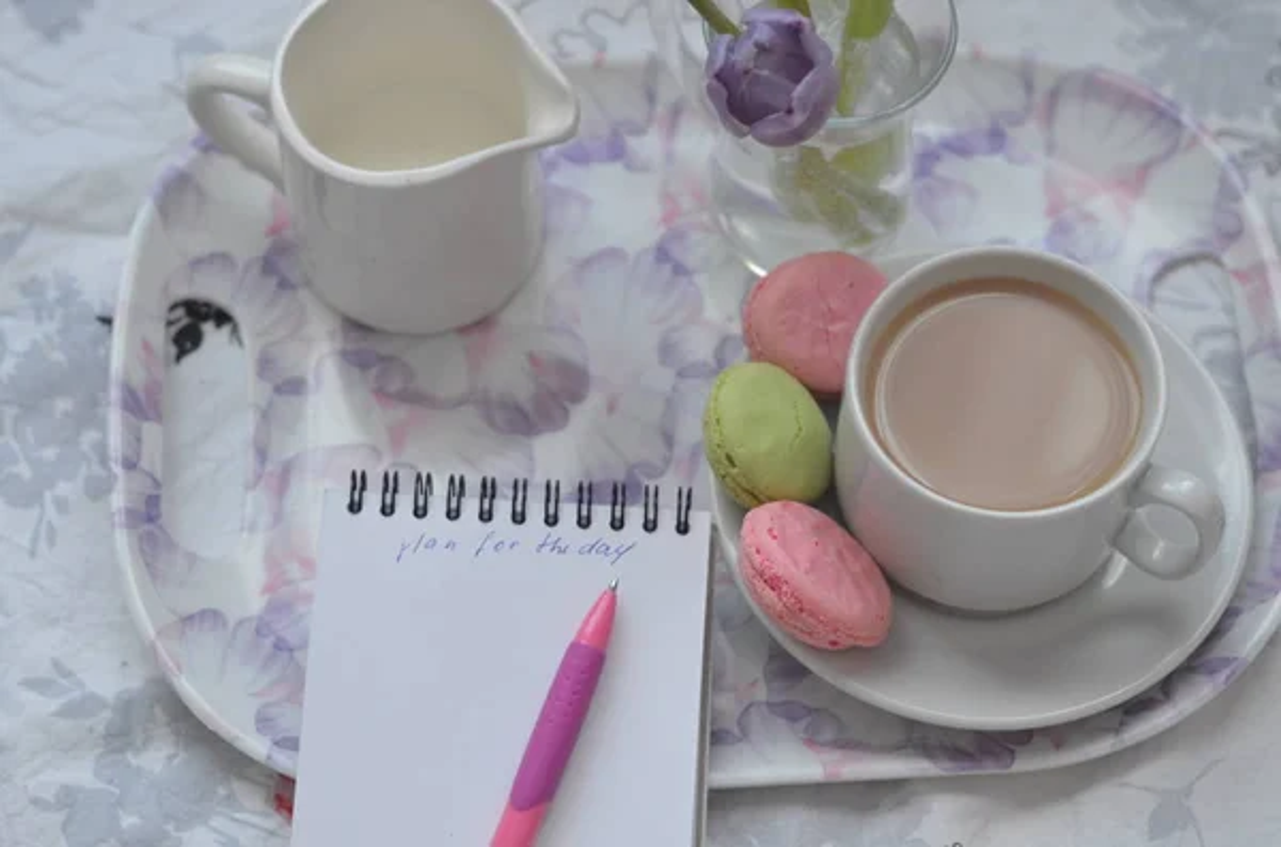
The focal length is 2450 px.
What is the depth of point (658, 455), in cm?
71.5
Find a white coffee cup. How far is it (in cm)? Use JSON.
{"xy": [1015, 538], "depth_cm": 62.4}
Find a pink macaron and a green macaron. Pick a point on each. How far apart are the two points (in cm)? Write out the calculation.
Pink macaron: at (812, 577), depth ≈ 63.7 cm
Green macaron: at (767, 436), depth ≈ 65.4 cm
Difference in the image plane ≈ 3.8 cm
Depth difference = 65.4 - 63.7 = 1.7 cm
Total distance = √(difference in the image plane² + depth difference²) = √(3.8² + 1.7²) = 4.2 cm
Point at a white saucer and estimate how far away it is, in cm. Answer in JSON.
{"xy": [1068, 628], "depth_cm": 66.9}
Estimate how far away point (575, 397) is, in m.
0.724
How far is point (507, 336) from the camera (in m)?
0.733
